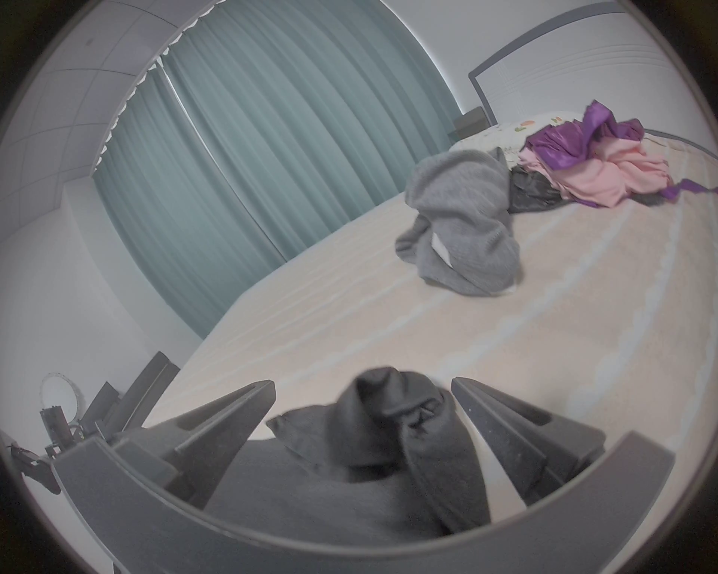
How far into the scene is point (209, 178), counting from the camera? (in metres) 1.13 m
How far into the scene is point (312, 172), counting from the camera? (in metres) 1.18 m
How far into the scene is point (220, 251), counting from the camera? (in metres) 1.42 m
